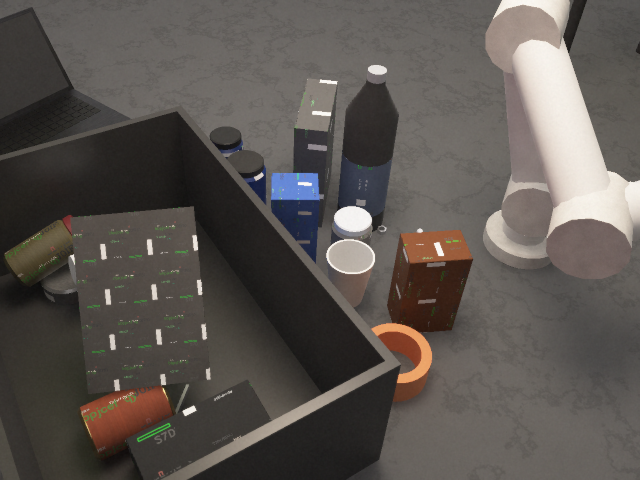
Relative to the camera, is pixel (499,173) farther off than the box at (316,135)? Yes.
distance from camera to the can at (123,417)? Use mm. 805 mm.
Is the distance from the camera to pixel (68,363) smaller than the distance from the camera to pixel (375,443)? No.
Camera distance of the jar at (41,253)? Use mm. 969 mm.
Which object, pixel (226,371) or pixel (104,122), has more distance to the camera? Pixel (104,122).
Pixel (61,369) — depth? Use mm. 932 mm.
